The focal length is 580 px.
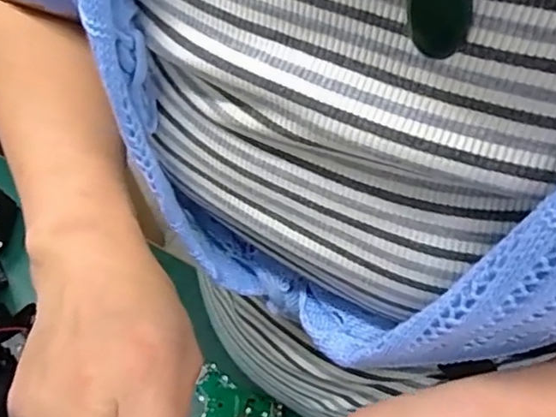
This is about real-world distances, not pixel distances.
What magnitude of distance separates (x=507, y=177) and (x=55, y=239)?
17.9 cm

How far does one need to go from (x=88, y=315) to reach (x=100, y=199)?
0.202 feet

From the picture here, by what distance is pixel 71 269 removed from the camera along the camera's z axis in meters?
0.239

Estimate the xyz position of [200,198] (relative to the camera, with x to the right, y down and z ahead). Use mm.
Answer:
(-34, -4, 257)

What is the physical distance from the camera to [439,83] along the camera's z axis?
166 mm

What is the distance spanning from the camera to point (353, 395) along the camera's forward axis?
32.5 cm

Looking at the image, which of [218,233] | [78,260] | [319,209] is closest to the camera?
[319,209]

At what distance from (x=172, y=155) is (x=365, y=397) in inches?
6.88

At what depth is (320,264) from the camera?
0.228 m

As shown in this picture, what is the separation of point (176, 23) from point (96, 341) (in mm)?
118

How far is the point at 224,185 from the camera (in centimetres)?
23.9

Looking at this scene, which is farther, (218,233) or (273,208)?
(218,233)

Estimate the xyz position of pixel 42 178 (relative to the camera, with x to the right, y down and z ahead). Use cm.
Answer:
(-10.8, -1.3, 26.3)

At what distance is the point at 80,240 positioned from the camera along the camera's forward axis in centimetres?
24.4

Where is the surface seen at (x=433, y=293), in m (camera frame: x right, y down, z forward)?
(0.055, 0.030, 0.205)

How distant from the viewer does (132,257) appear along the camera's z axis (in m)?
0.241

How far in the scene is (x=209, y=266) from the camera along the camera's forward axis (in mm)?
278

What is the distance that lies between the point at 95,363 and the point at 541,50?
0.552ft

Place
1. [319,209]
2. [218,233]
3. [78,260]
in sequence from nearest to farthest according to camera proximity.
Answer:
[319,209] → [78,260] → [218,233]

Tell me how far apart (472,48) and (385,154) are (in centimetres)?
3.9

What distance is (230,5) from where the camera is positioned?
0.191 metres

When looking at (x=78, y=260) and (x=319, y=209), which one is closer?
(x=319, y=209)
